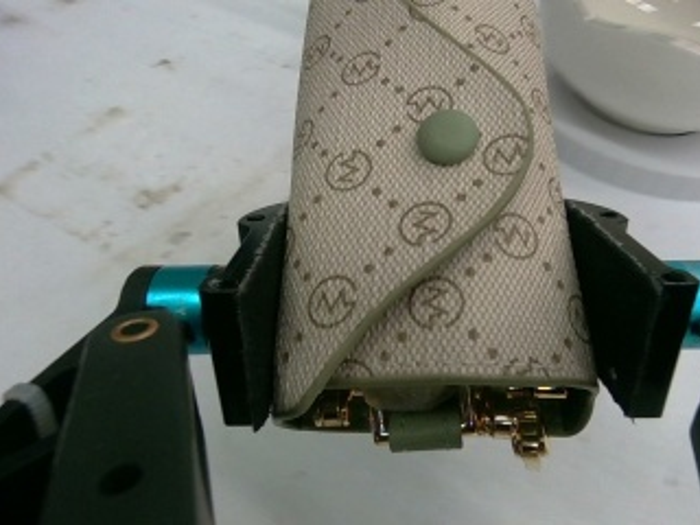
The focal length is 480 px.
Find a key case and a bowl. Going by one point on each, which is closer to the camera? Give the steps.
Key case: pixel (429, 219), depth ≈ 8.7 cm
Bowl: pixel (692, 55), depth ≈ 17.6 cm
Depths: 8.7 < 17.6
Closer: key case
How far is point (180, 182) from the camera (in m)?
0.226
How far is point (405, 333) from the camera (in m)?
0.082
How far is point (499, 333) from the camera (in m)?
0.082
